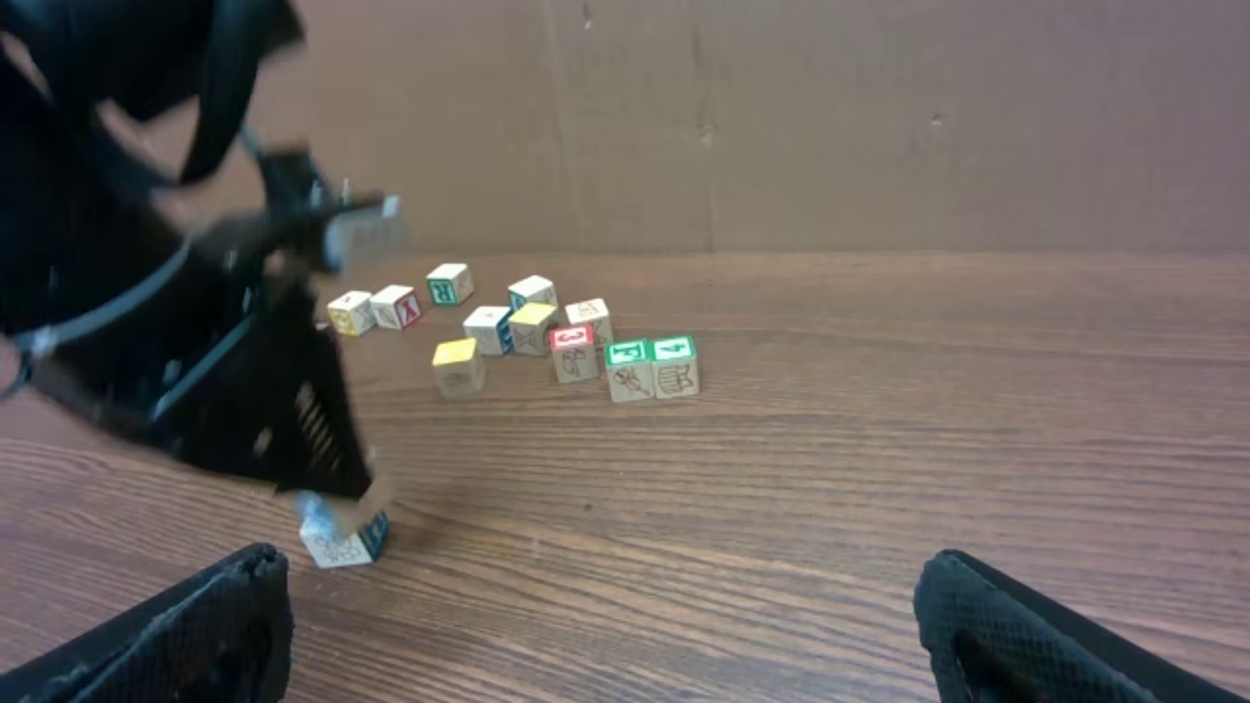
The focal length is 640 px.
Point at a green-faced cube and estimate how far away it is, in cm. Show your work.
Position in the image: (674, 358)
Edges: (672, 339), (678, 395)
Size in pixels = sqrt((678 - 672)**2 + (395 - 339)**2) = 56 px
Real size ~ 3.8 cm
Depth = focal length * real size / size in pixels = 640 * 3.8 / 56 = 43.4 cm
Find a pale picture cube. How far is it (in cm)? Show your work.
Position in the image: (575, 358)
Edges: (570, 326), (578, 380)
Size in pixels = sqrt((578 - 570)**2 + (380 - 326)**2) = 55 px
Real size ~ 4.0 cm
Depth = focal length * real size / size in pixels = 640 * 4.0 / 55 = 46.5 cm
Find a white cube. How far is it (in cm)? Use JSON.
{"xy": [354, 321], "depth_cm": 57.8}
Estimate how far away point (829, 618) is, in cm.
27.5
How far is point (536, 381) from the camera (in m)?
0.47
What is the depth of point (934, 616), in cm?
9.1
